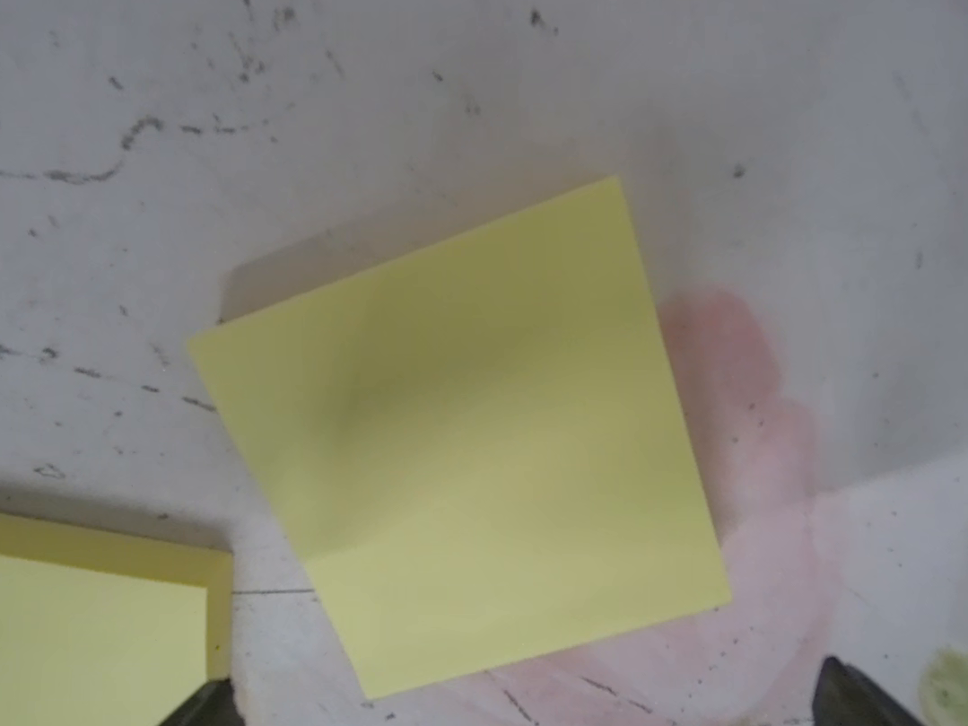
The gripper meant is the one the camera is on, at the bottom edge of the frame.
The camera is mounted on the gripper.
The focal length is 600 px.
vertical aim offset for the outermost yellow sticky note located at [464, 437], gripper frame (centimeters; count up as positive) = 3
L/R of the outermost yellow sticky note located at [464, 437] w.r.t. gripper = left
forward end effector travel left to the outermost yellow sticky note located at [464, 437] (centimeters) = 3
